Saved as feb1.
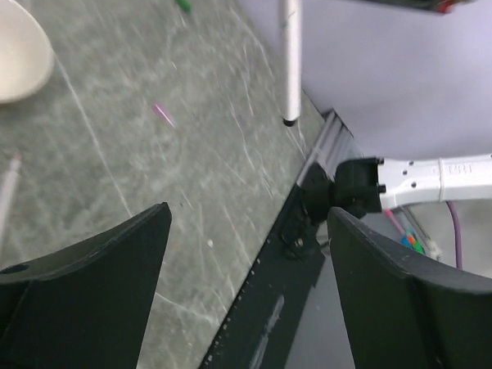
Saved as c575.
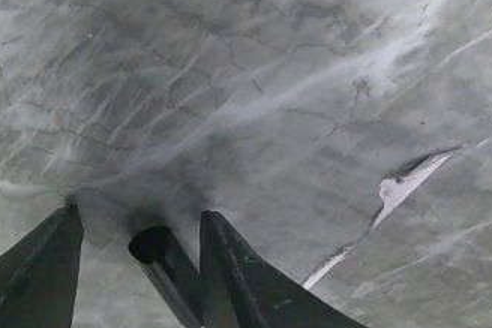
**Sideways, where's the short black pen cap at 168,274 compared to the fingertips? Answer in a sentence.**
To line the gripper up with the short black pen cap at 168,274, it needs to move 0.3 inches to the right.

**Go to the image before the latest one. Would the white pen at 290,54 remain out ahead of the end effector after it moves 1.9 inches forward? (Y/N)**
Y

